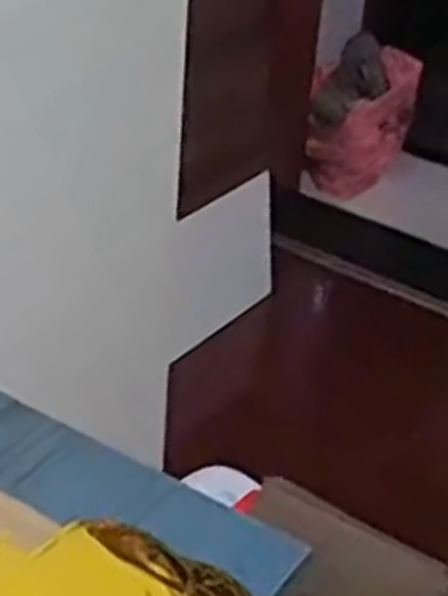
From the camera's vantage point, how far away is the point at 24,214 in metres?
1.628

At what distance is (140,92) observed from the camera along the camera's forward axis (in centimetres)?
149.1

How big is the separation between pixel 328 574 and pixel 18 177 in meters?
0.854

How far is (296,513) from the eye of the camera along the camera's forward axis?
1042 mm

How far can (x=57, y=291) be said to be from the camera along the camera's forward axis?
1.680 meters

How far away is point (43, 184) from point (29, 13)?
260 mm

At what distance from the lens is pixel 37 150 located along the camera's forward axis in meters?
1.555

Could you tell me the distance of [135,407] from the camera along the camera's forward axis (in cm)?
177.2

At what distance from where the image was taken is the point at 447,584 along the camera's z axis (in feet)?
3.197

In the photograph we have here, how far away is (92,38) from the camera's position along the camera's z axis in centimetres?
145.1

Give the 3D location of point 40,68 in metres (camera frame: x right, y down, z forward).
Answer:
(-0.256, -0.317, 1.481)

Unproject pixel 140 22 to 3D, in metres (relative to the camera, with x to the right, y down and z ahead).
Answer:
(-0.113, -0.364, 1.432)

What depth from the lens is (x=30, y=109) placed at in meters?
1.525

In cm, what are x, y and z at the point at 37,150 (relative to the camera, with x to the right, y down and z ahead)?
(-27.4, -21.5, 155.5)
